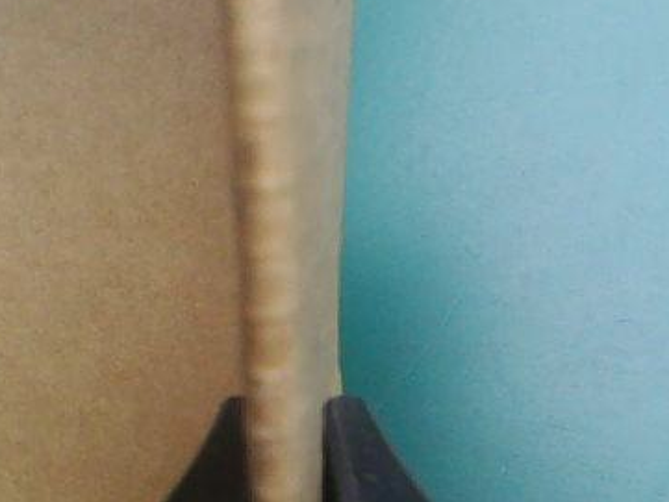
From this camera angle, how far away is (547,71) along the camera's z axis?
0.33 metres

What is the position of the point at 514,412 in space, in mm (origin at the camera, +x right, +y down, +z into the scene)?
(58, 52, 304)

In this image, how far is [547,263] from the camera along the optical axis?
31.2 centimetres

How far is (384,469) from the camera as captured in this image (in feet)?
0.33

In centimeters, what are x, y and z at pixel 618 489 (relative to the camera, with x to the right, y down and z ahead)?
(8.7, 7.4, 29.3)

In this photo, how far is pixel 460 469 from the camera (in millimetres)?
303

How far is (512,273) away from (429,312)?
31 millimetres

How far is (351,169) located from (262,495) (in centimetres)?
24.5

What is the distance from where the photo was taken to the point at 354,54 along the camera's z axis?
34.0cm

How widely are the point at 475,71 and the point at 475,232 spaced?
5.9 centimetres

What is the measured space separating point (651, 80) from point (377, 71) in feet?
0.31

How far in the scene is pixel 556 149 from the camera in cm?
31.9

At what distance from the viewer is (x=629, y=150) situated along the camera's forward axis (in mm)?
315

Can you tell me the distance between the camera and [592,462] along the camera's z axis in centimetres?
29.6
